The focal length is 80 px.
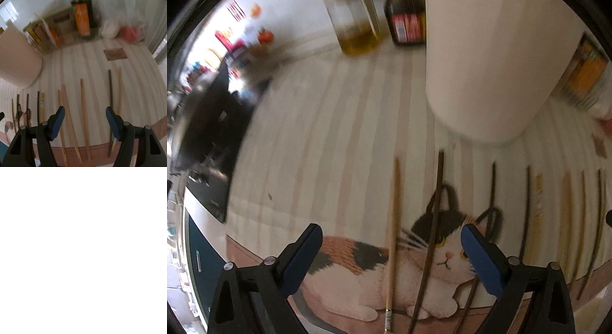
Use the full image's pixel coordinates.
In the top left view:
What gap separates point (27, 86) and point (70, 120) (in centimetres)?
19.2

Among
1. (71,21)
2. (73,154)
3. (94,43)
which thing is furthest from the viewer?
(94,43)

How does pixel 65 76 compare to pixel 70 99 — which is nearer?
pixel 70 99

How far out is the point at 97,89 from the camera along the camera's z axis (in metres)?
0.20

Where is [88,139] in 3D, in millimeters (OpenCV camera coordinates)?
(12, 137, 160)

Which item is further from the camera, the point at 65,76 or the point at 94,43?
the point at 94,43

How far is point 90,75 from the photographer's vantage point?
21.7 centimetres

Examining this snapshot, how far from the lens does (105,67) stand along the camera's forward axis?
0.716ft

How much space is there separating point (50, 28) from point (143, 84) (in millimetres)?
331

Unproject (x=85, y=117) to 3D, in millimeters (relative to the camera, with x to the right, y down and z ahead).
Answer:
(4, 83, 181)

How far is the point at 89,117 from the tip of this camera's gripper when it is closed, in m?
0.07

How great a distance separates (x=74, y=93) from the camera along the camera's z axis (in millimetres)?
207

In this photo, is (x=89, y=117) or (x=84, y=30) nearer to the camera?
(x=89, y=117)

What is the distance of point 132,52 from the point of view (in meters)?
0.22

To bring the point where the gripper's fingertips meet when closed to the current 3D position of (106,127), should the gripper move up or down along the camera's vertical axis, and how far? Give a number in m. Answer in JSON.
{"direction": "down", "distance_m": 0.062}

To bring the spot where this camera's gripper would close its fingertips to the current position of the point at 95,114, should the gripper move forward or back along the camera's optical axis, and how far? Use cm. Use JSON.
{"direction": "forward", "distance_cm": 5.4}

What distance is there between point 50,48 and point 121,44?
0.27m

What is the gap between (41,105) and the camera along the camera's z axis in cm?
20.9

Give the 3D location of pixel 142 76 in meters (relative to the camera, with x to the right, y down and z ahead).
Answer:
(0.176, -0.025, 0.192)

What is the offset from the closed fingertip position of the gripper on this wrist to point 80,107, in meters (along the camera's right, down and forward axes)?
(-0.013, 0.017, 0.064)

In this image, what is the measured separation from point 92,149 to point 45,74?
0.27 m

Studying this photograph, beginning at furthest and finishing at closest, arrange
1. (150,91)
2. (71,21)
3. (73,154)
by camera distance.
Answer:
1. (71,21)
2. (150,91)
3. (73,154)

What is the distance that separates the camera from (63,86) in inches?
8.58

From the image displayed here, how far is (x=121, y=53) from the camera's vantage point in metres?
0.23

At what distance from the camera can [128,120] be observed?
0.16m

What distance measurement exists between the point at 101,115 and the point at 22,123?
0.891 feet

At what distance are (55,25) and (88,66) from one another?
17.5 cm
